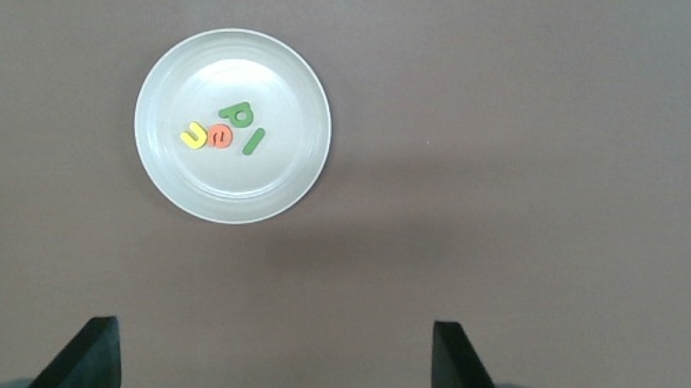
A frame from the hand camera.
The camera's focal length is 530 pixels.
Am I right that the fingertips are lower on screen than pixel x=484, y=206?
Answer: Yep.
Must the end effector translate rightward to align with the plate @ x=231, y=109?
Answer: nope
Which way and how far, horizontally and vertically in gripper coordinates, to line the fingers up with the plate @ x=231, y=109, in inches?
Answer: It's 2.9 inches left and 1.7 inches up.
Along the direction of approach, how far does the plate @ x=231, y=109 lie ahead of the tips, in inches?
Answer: 15.7 inches along the approach axis.
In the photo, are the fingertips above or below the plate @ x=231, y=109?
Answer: In the photo, the fingertips are below the plate @ x=231, y=109.
